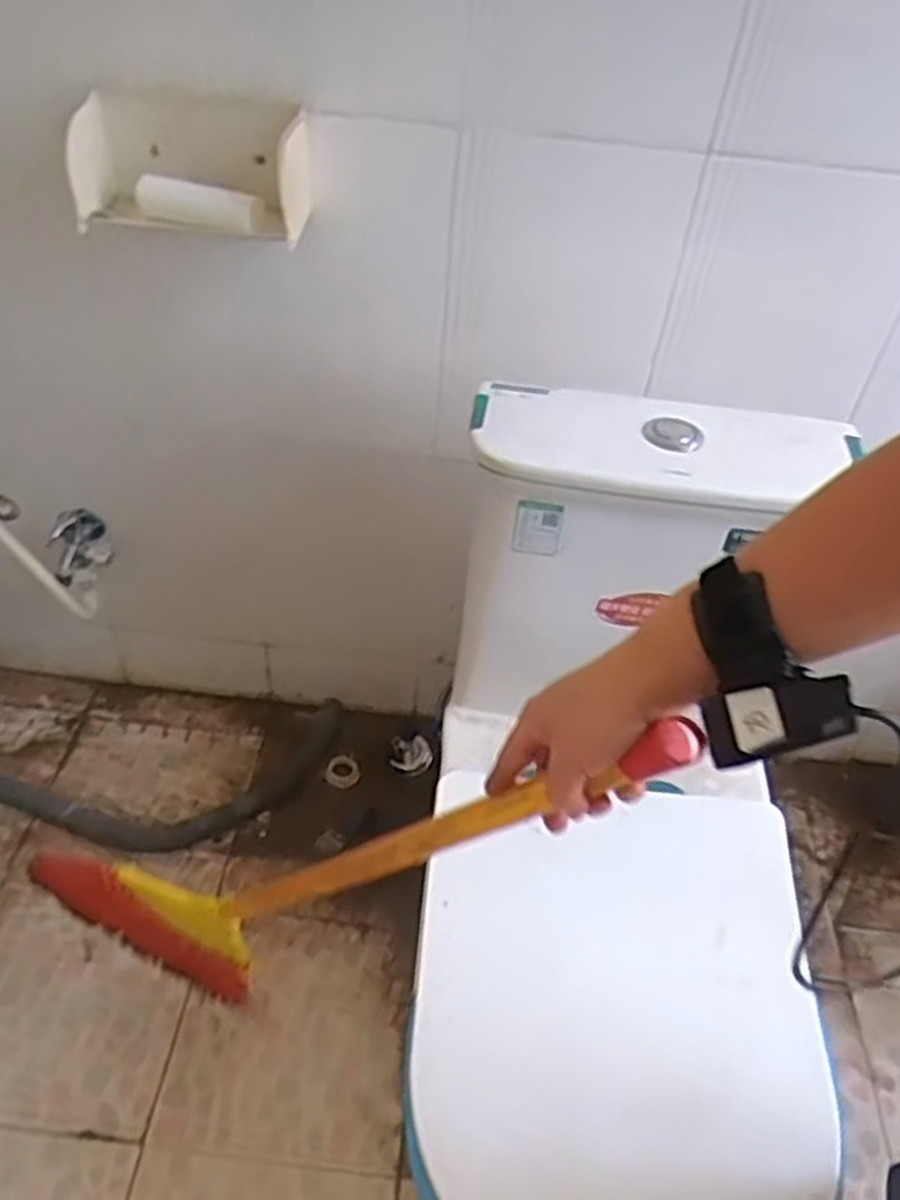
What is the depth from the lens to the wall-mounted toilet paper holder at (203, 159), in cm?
87.9
